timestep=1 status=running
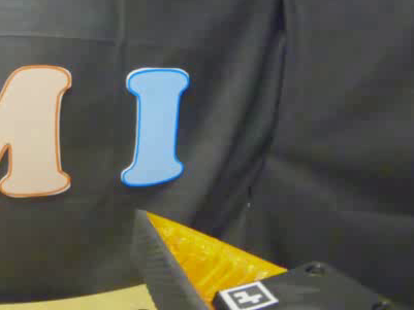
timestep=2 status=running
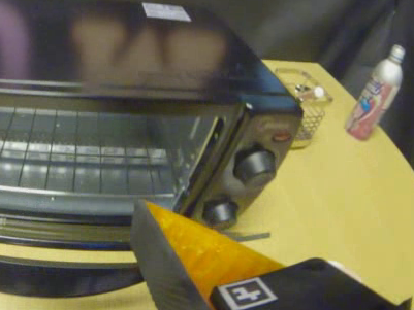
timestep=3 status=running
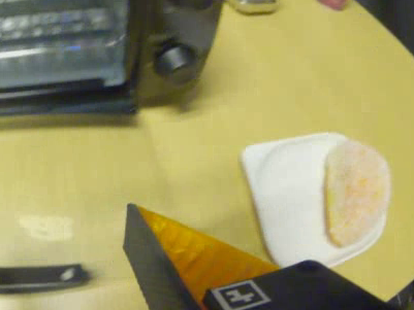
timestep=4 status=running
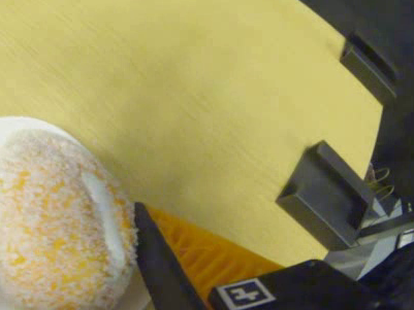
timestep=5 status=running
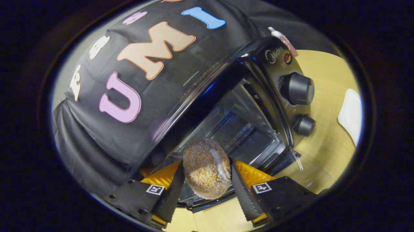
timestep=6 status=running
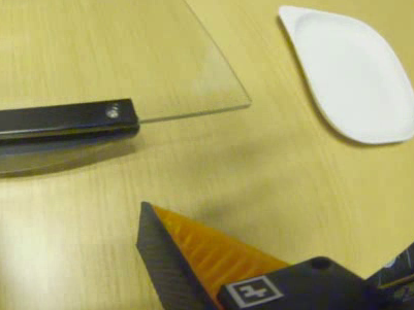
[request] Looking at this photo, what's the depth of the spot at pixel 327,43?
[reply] About 0.271 m.
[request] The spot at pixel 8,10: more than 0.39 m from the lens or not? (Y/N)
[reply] N
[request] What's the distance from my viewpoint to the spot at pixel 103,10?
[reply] Roughly 0.213 m.
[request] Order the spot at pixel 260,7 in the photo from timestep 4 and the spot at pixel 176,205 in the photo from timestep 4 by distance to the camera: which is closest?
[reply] The nearer one is the spot at pixel 176,205 in the photo from timestep 4.
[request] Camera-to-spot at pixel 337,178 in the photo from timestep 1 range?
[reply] Estimated at 0.839 m.
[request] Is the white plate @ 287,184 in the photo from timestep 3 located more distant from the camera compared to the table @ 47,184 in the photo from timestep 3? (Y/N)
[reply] Y
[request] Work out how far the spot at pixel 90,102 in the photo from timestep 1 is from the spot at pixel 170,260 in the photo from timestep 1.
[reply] The distance is about 0.606 m.
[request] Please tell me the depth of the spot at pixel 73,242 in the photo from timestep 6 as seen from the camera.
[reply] About 0.150 m from the camera.
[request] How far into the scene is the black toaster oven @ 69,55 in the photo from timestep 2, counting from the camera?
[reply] Roughly 0.203 m from the viewpoint.
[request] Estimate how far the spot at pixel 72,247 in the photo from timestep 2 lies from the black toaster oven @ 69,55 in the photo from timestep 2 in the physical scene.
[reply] It comes to 0.199 m.
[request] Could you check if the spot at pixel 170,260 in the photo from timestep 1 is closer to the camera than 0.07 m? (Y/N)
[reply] N
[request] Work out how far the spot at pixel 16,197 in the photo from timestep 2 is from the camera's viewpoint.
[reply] Looks like 0.271 m.
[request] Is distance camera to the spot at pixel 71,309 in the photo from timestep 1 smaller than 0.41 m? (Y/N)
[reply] N
